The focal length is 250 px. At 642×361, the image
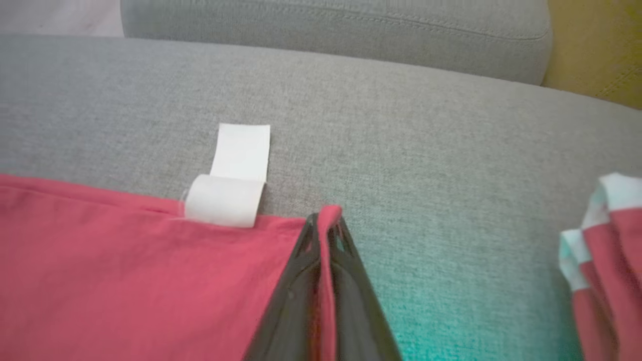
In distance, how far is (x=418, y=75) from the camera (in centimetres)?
17.5

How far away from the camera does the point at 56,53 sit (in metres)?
0.161

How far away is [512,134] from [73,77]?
0.884 ft

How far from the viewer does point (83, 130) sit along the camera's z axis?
123mm

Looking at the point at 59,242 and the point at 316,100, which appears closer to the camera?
the point at 59,242

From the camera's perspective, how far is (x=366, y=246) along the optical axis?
0.101 m

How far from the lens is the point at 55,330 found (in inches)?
3.03

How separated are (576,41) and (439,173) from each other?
0.341 m

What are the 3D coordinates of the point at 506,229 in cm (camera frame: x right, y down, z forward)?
(8.3, 1.3, 10.9)

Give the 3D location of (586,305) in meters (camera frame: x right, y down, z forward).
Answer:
(0.084, 0.033, 0.074)

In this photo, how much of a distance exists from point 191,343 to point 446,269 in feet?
0.315

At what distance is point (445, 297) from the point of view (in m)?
0.094

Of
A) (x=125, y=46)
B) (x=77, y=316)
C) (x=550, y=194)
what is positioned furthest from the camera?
(x=125, y=46)

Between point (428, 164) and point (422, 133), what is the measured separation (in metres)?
0.022

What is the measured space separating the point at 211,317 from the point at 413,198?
94mm

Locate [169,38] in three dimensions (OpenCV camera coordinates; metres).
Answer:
(-0.179, -0.191, 0.284)

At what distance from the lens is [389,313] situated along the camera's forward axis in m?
0.090

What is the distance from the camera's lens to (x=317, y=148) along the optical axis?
0.125 m

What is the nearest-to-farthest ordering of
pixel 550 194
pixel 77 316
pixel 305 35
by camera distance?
pixel 77 316 < pixel 550 194 < pixel 305 35

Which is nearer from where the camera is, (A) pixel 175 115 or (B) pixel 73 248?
(B) pixel 73 248

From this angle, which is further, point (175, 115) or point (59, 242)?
point (175, 115)

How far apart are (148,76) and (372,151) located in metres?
0.144

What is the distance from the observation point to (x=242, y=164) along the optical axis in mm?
115
